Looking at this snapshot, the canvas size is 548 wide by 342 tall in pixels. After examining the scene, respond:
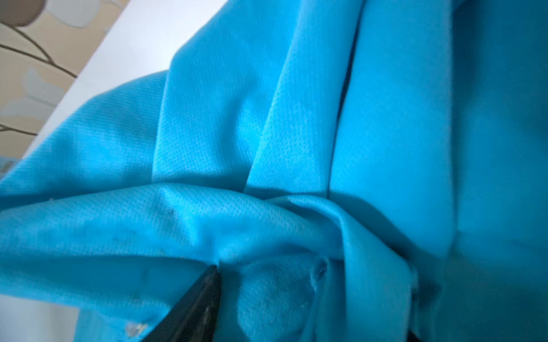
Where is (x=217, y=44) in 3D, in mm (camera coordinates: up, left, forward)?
(52, 29, 88)

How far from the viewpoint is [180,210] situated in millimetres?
83

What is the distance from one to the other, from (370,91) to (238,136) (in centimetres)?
5.8

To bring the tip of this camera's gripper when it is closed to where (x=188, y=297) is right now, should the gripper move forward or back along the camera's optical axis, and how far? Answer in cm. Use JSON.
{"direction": "back", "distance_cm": 2.8}

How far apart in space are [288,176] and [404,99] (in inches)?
1.93

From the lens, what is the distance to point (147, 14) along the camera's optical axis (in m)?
0.27

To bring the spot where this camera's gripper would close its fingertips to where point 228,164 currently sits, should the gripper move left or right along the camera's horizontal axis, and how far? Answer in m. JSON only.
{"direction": "left", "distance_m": 0.023}

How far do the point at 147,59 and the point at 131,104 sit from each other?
0.20 meters

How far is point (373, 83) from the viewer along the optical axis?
2.75 inches

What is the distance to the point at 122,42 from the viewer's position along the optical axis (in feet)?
0.91

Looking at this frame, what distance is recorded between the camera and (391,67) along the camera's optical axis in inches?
2.66

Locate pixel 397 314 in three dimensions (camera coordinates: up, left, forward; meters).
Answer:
(-0.046, -0.039, 0.063)

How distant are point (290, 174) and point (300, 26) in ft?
0.17

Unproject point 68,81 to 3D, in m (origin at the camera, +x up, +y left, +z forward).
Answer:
(0.153, 0.412, 0.374)

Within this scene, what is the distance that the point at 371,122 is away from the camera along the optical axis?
0.07m

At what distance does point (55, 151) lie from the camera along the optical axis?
0.282ft

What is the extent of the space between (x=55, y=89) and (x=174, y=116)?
49.3cm

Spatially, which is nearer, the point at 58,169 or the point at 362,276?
the point at 362,276

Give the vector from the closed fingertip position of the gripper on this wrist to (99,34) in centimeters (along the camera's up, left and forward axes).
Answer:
(28.4, 34.2, 27.1)

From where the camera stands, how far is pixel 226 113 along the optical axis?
0.290 ft

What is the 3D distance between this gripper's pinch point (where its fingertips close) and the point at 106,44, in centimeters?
40.4

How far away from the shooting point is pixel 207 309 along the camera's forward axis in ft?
0.21

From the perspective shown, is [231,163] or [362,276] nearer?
[362,276]

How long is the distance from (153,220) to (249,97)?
0.07 meters
